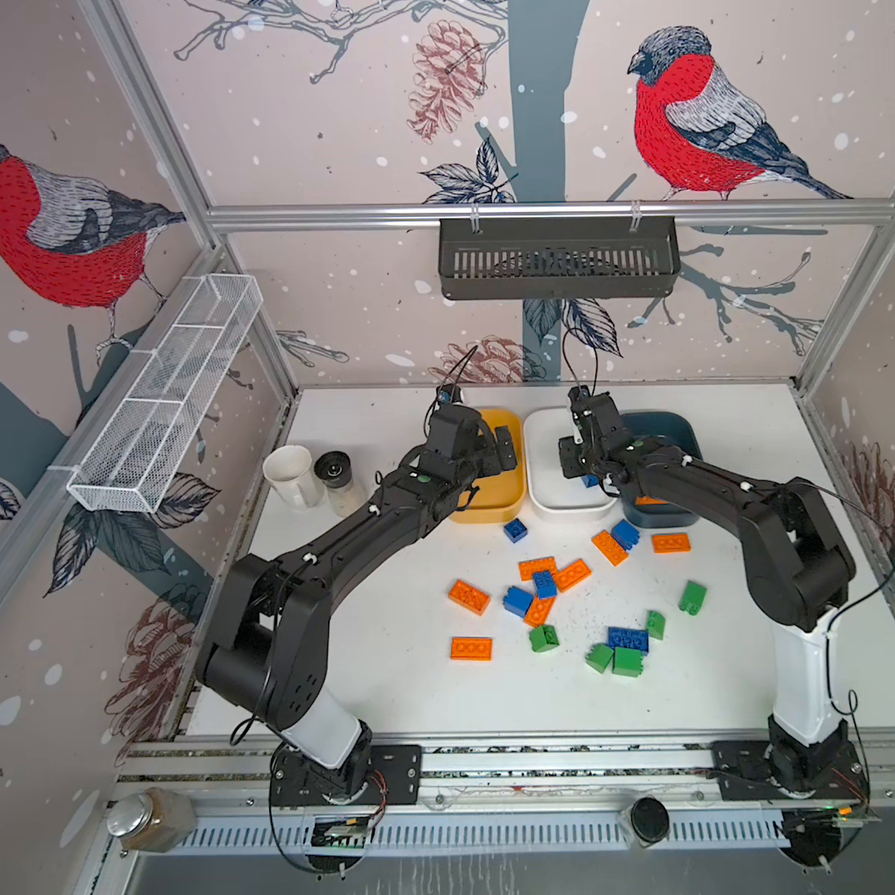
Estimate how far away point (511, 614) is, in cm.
89.2
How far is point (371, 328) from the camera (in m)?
1.16
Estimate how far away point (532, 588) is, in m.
0.92
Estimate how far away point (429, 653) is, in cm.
86.1
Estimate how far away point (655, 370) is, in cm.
124.9
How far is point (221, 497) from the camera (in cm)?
100.9
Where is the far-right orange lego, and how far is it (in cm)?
(661, 543), 97.2 cm
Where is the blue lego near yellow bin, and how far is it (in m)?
(515, 529), 0.979 m
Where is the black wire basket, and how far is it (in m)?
(470, 268), 0.952 m
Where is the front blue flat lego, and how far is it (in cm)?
(617, 637), 85.4 cm
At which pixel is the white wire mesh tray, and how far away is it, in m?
(169, 378), 0.811 m
